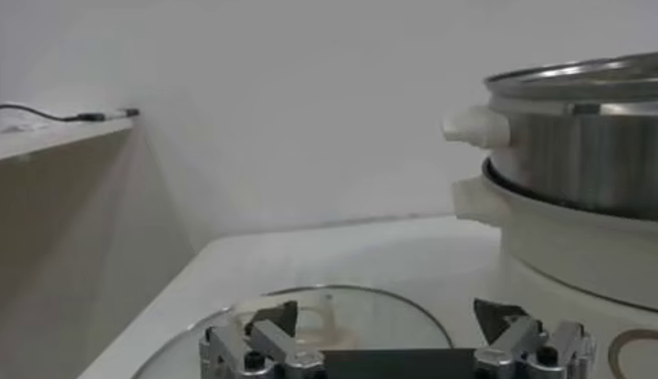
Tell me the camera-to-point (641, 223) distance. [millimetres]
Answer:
216
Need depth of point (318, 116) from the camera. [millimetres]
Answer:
674
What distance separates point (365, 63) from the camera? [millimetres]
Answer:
646
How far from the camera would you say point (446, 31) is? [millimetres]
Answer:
620
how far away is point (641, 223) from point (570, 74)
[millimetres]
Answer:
250
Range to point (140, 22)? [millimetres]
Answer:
667
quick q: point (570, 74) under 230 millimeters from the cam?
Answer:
No
